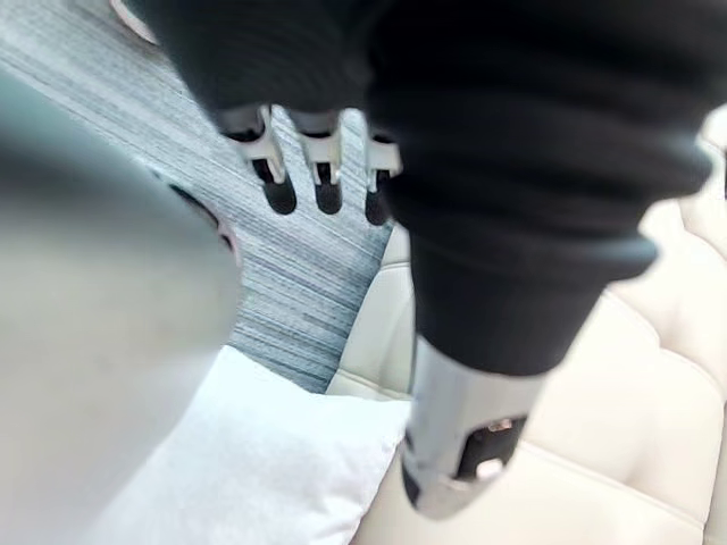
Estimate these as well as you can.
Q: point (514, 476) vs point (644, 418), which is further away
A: point (644, 418)
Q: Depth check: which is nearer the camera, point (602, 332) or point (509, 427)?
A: point (509, 427)
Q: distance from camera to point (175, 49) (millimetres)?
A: 67mm
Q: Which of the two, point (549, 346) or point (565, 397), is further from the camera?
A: point (565, 397)
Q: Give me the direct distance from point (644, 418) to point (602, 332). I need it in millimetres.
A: 121mm
